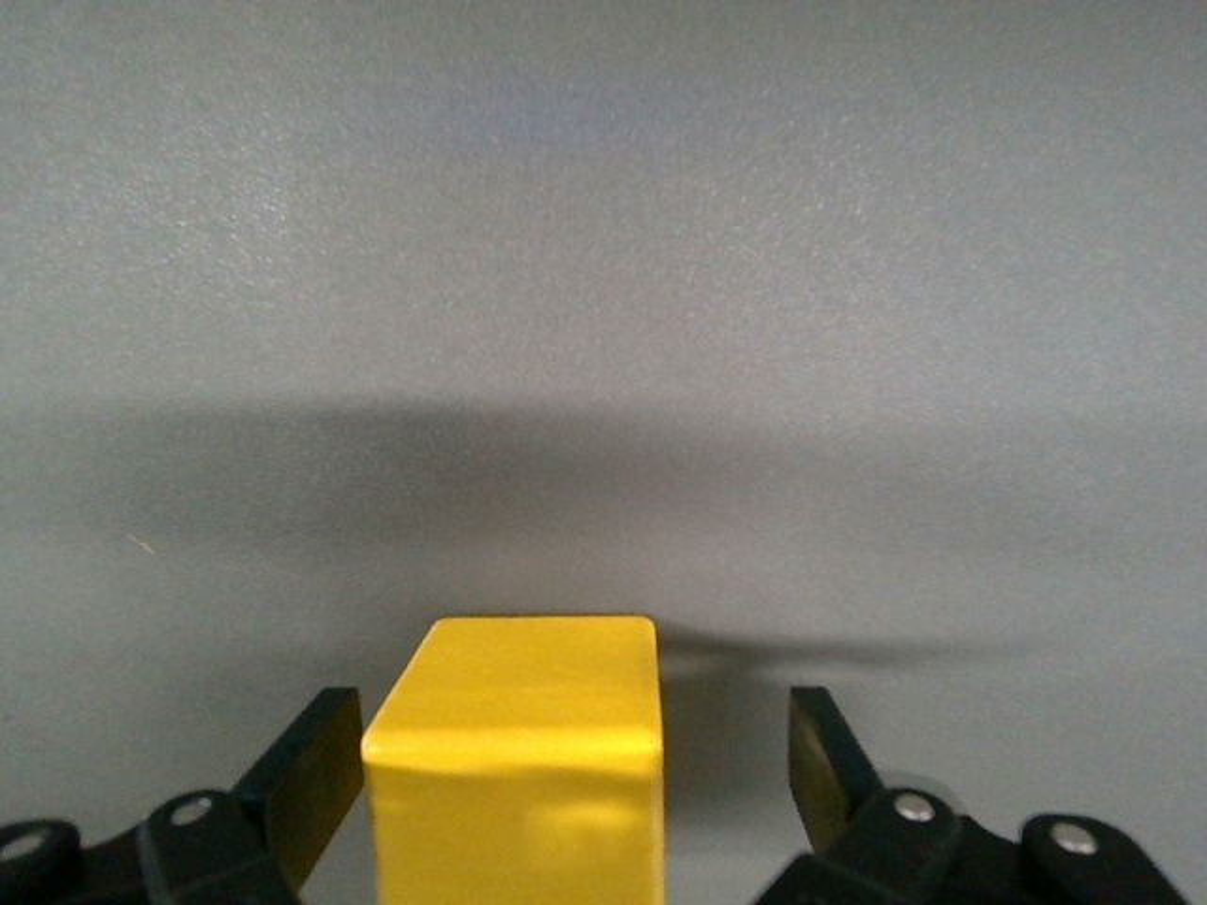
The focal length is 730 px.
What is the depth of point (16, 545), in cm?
16.0
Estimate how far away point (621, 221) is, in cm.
14.8
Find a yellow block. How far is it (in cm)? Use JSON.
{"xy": [513, 745], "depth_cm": 11.1}
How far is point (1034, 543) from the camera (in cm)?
15.9
